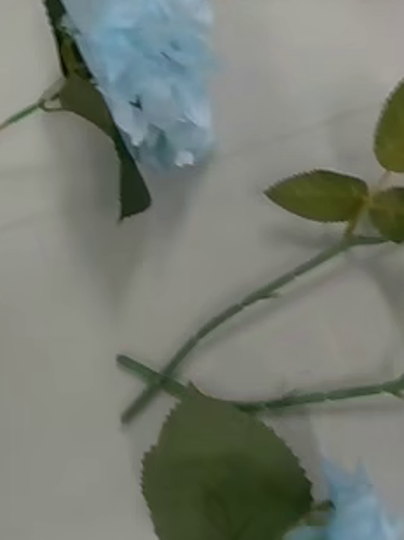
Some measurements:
As the crow flies, the surface at (302, 258) to the surface at (361, 337) is 2 in.
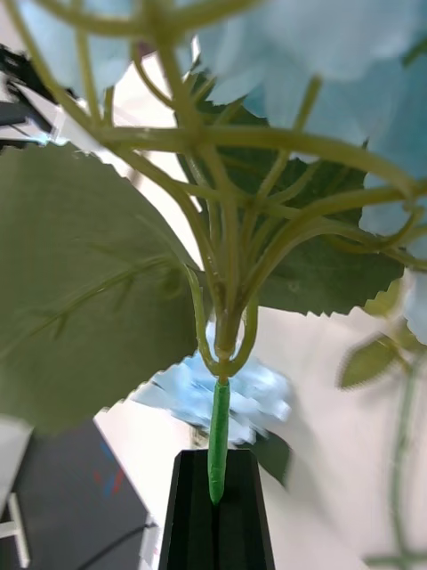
As the crow flies, the surface at (50, 535) to the surface at (57, 465) is 16 in.
